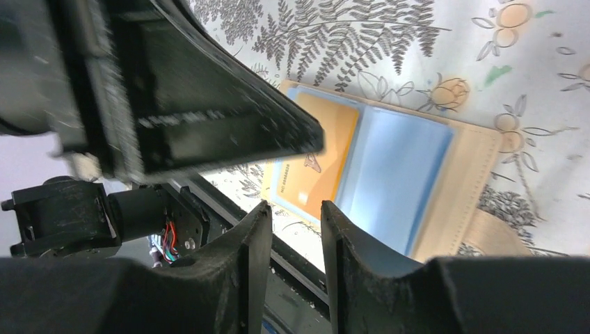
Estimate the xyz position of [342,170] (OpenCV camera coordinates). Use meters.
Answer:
(0.031, 0.000, 0.210)

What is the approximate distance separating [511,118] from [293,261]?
0.627 ft

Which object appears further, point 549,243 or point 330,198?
point 330,198

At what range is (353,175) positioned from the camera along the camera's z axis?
204 millimetres

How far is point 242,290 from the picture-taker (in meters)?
0.074

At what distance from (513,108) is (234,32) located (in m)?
0.233

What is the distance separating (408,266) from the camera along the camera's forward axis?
0.224 ft

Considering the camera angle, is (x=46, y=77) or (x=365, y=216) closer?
(x=46, y=77)

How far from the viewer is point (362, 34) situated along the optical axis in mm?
196

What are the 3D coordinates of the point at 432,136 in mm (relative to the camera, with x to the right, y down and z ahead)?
(76, -19, 170)

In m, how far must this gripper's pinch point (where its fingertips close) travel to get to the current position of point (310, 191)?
0.089

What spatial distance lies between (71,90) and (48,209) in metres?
0.258

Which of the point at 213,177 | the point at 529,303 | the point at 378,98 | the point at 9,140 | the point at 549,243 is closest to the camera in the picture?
the point at 529,303

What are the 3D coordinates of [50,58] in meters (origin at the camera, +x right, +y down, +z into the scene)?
(-0.085, -0.038, 0.102)

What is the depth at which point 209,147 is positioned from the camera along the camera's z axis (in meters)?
0.133

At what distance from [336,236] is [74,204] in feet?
1.048

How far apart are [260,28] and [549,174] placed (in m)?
0.227

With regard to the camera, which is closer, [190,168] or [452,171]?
[190,168]

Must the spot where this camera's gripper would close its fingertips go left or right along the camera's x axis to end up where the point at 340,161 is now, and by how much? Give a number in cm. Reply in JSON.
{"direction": "right", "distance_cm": 3.1}

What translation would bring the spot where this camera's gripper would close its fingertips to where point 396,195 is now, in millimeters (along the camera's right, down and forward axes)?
(62, -3, 36)

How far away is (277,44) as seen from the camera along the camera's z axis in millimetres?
247

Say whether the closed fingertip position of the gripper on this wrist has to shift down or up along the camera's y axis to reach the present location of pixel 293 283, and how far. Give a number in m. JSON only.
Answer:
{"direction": "down", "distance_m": 0.082}

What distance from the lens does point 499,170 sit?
6.10 inches

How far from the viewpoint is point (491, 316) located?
2.9cm

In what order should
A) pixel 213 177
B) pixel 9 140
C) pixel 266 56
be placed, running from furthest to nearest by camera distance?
pixel 9 140 → pixel 213 177 → pixel 266 56

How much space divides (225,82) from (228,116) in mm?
14

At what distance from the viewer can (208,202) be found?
0.345m
